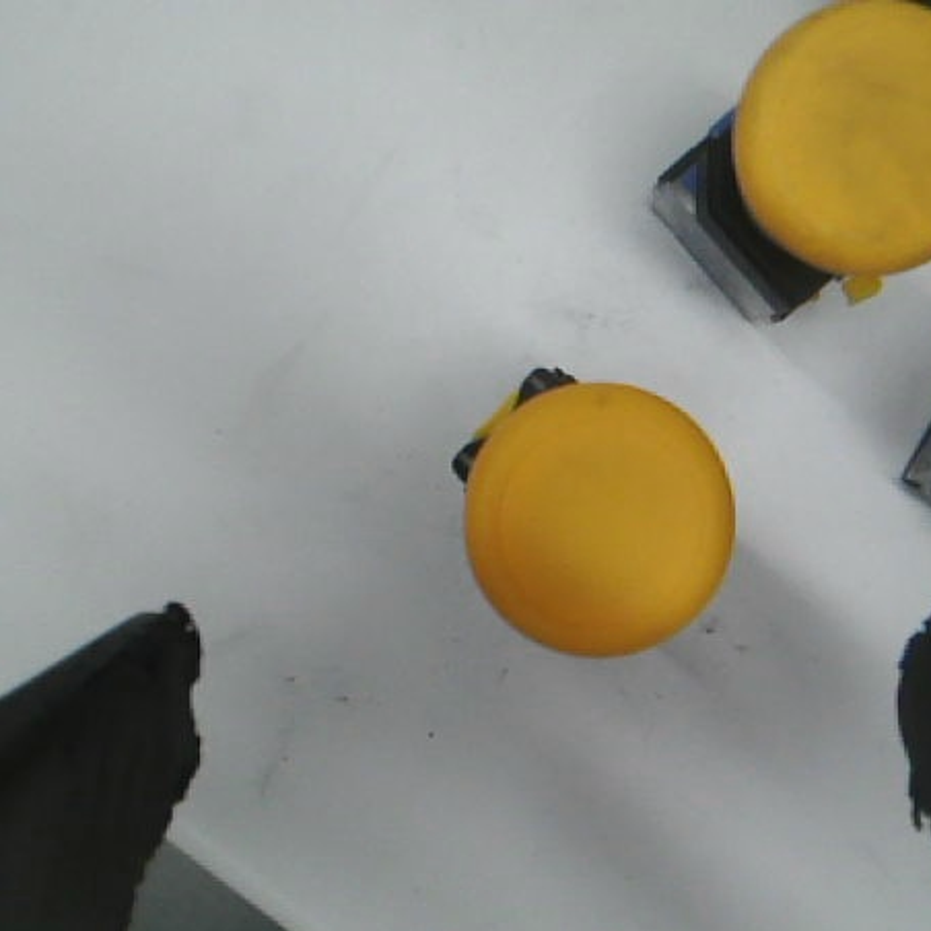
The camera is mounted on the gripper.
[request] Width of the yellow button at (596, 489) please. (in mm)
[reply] 37 mm
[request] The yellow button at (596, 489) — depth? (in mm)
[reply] 139 mm
